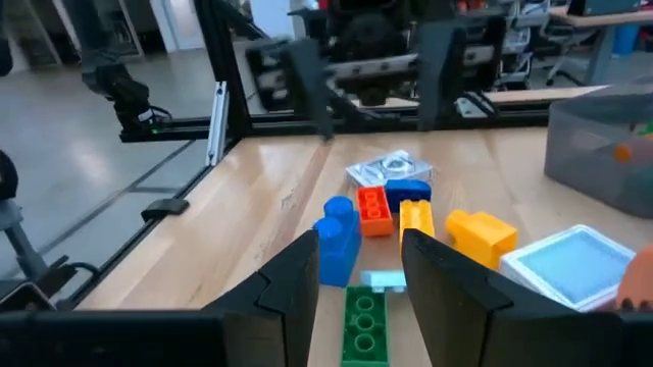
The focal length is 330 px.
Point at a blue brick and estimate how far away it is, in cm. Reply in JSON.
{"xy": [337, 243], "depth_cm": 27.5}
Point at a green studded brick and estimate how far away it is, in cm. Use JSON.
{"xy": [364, 323], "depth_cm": 24.1}
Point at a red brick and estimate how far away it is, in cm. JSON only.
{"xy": [374, 213], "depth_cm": 34.4}
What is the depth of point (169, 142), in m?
2.934
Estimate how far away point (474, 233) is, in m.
0.286
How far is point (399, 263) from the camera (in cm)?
30.8
